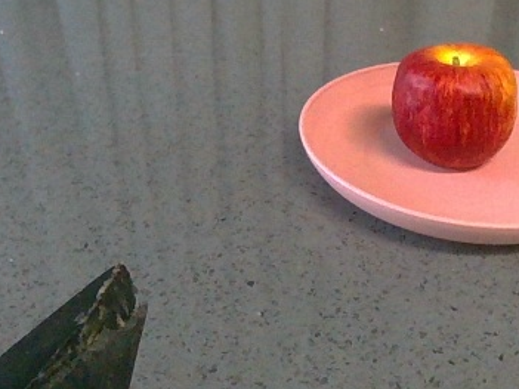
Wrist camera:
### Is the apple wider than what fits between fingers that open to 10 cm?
no

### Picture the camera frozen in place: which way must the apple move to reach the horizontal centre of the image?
left

